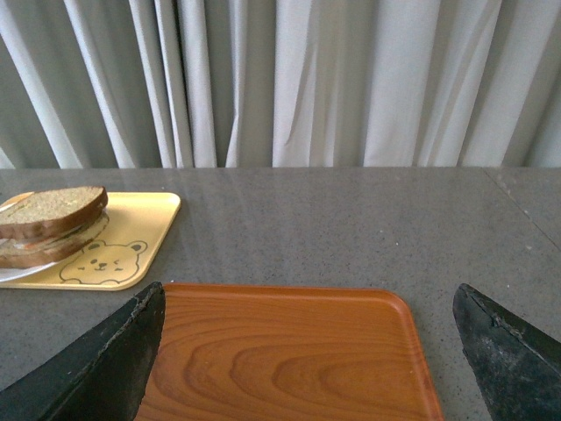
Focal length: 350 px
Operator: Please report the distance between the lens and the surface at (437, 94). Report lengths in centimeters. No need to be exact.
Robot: 62
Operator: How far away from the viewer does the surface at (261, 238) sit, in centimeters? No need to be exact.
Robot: 51
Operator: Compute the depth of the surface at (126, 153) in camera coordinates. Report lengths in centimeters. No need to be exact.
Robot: 71
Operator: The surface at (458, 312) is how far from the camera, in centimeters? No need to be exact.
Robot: 10
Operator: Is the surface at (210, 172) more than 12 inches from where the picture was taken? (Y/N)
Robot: Y.
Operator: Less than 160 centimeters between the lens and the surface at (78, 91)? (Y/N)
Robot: Y.
